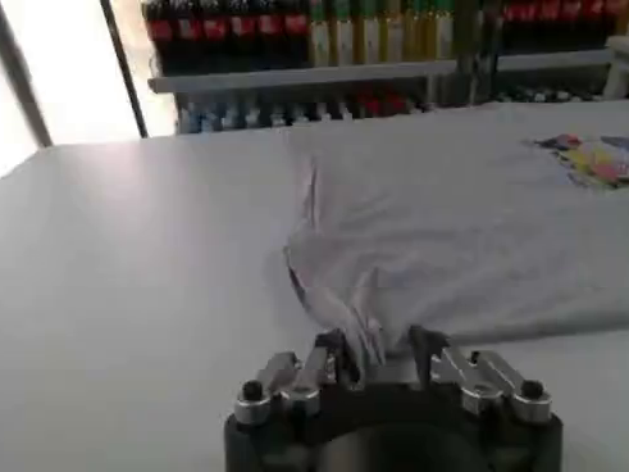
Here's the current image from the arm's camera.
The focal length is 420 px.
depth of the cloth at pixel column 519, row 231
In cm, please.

approx. 30.9 cm

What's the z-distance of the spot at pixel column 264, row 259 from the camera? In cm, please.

approx. 30.6 cm

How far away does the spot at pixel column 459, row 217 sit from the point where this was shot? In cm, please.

approx. 33.3 cm

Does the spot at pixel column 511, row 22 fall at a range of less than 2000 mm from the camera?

yes

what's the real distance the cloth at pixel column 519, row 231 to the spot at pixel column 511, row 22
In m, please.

approx. 1.188 m

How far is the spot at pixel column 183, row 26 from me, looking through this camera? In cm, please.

approx. 116.6 cm

